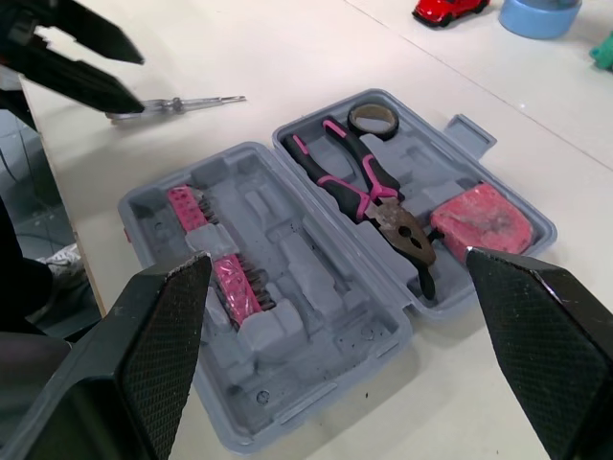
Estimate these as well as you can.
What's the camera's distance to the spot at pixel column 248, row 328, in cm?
22.3
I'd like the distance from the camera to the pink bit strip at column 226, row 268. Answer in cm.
24.6
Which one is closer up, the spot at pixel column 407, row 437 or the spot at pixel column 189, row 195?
spot at pixel column 407, row 437
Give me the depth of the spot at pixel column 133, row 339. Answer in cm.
6.1
